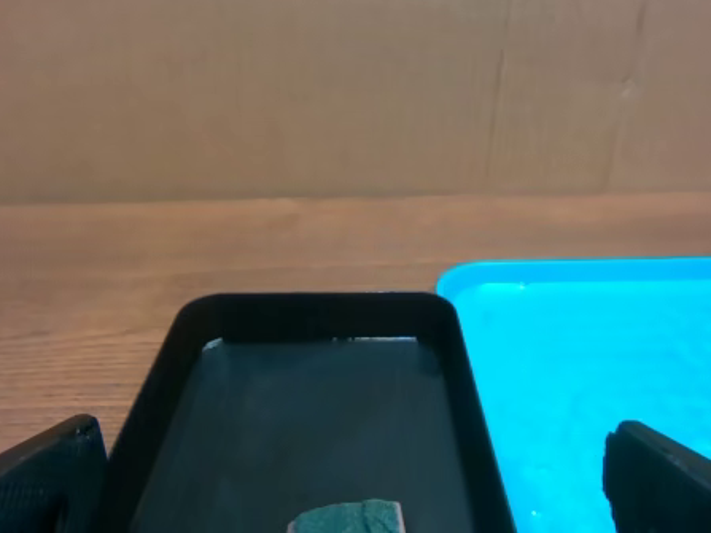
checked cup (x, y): Checked cup not visible.
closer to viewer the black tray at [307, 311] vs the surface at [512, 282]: The black tray at [307, 311].
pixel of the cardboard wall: [323, 85]
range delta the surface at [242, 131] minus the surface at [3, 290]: 12 cm.
